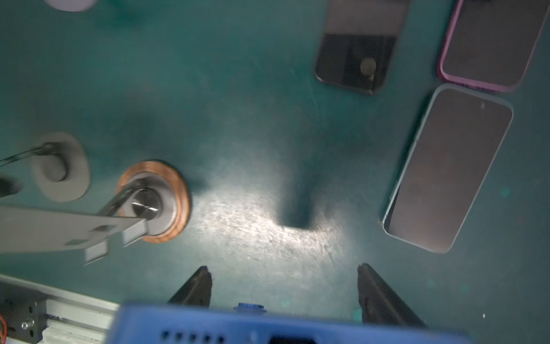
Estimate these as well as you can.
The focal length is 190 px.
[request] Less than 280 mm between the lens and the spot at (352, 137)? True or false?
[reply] true
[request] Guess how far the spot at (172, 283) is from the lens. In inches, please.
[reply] 9.8 in
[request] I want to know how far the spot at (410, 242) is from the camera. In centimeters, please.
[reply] 20.6 cm
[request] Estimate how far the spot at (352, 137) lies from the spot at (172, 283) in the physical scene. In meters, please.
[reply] 0.277 m
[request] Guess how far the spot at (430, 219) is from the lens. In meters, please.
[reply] 0.201 m
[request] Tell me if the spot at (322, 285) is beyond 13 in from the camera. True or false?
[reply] false
